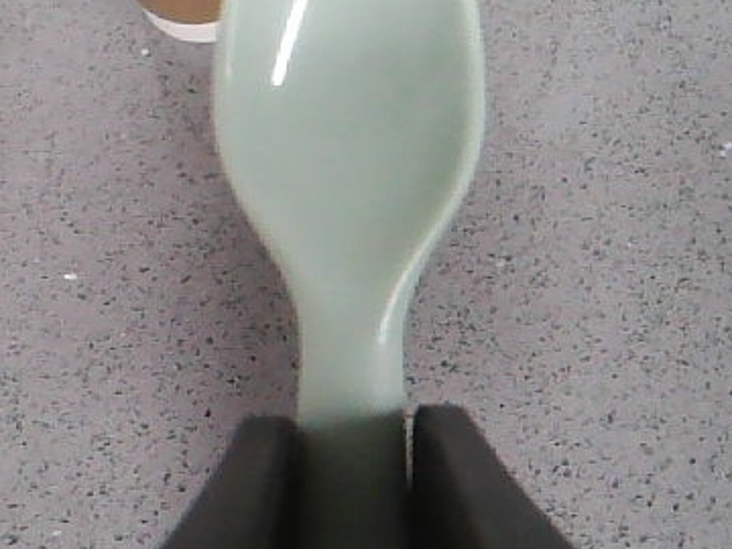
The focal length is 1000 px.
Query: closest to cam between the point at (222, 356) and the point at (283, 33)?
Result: It's the point at (283, 33).
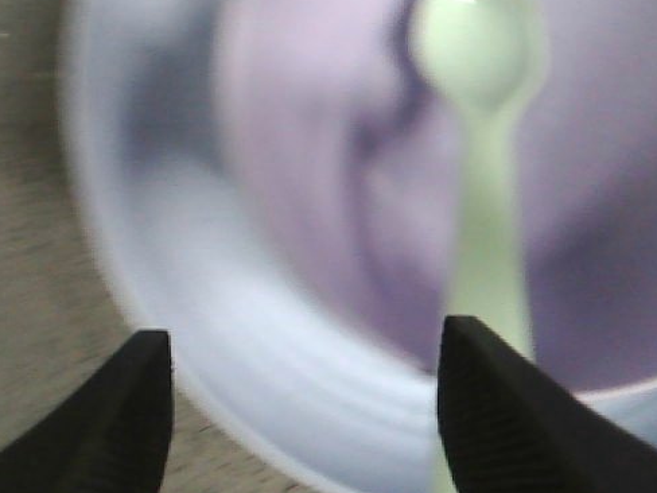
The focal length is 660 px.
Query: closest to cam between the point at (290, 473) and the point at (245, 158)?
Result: It's the point at (245, 158).
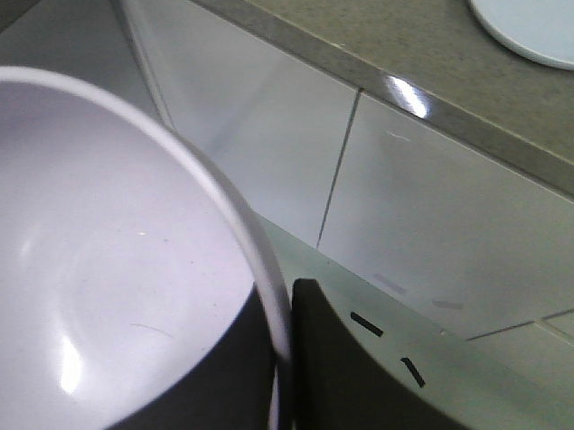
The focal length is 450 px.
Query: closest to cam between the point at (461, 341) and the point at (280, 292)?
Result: It's the point at (280, 292).
